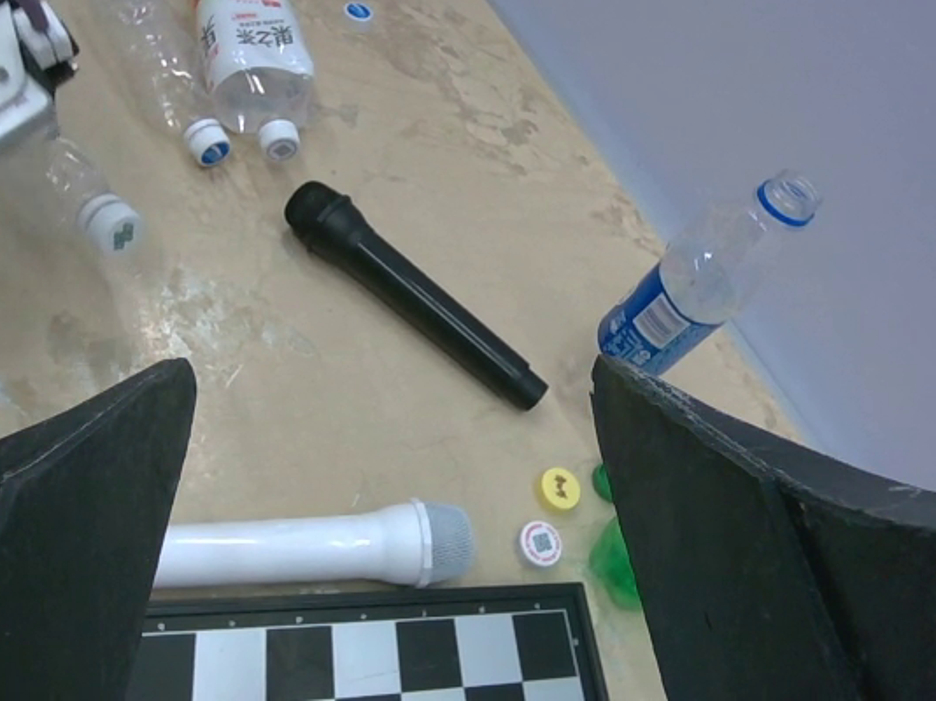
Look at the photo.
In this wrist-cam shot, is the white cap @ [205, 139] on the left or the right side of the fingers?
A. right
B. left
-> B
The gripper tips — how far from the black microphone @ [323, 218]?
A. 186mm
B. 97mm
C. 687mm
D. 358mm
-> D
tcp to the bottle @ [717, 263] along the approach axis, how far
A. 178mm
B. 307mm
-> A
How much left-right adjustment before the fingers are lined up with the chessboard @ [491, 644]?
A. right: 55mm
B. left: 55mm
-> A
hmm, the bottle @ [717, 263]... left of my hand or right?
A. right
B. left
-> A
